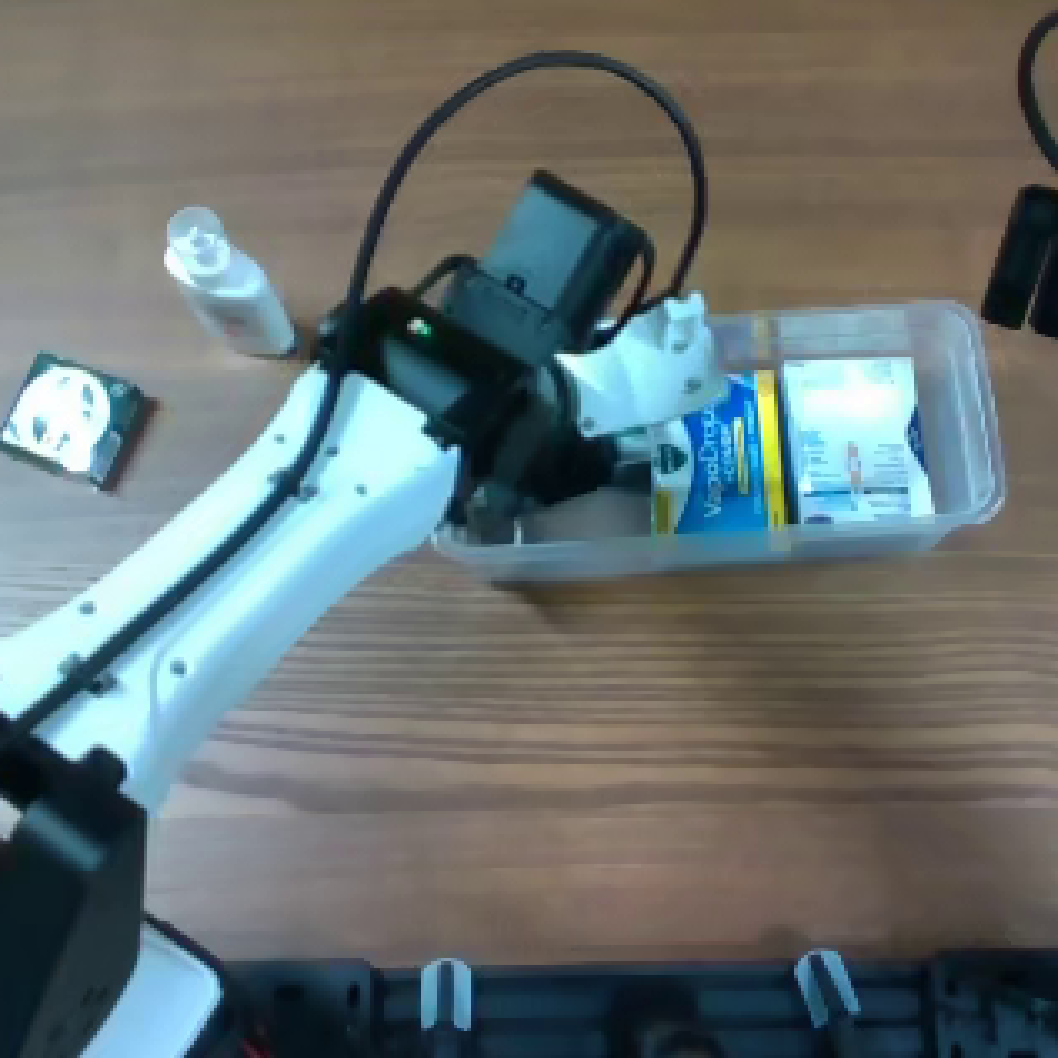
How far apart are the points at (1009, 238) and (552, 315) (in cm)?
24.2
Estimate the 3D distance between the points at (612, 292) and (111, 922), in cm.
32.9
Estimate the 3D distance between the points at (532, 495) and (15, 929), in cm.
36.5
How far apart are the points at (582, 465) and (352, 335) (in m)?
0.202
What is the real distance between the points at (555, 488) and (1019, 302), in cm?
24.0
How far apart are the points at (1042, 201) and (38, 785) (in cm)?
50.9
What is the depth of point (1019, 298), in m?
0.729
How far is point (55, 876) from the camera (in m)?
0.408
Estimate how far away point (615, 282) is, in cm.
64.5
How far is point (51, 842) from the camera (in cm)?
40.8
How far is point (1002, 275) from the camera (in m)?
0.722
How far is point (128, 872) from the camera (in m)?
0.423
